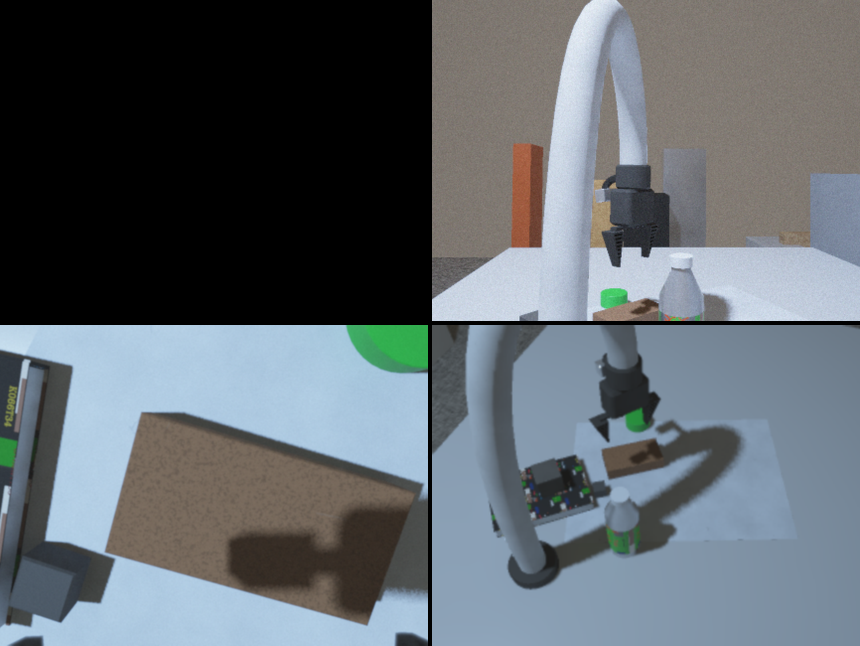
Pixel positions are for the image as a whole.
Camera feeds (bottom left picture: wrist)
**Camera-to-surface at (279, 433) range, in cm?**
22 cm

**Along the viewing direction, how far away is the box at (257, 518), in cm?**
19 cm

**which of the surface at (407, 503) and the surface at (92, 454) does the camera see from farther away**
The surface at (92, 454)

